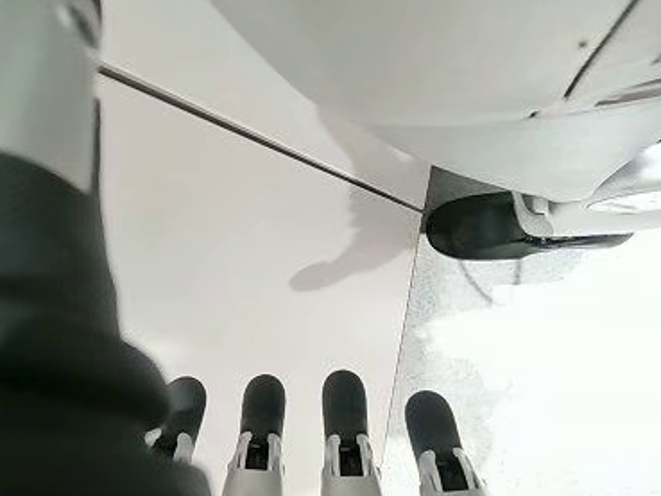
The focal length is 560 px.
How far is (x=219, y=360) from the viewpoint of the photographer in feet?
0.829

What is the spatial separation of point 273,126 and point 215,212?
56 millimetres

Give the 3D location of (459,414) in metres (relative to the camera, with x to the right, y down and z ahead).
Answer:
(0.132, 0.174, 0.589)

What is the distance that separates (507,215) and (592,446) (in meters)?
0.230

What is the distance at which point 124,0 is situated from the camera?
6.61 inches

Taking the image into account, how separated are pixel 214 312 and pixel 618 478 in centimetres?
46.7

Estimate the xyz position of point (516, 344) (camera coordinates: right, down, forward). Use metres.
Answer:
(0.183, 0.098, 0.576)

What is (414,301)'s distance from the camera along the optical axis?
0.608 meters

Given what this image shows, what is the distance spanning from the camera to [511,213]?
0.544 m

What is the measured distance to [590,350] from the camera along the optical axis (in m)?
0.554

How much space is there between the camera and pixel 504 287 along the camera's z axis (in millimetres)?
582

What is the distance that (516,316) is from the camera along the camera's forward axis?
577 millimetres

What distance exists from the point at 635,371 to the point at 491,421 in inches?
5.31

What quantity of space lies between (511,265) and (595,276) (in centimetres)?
7.2

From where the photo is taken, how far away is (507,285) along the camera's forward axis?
22.88 inches

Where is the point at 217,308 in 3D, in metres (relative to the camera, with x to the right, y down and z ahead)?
(-0.050, 0.027, 0.243)

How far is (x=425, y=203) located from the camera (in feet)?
1.849

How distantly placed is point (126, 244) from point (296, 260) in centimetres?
13.8
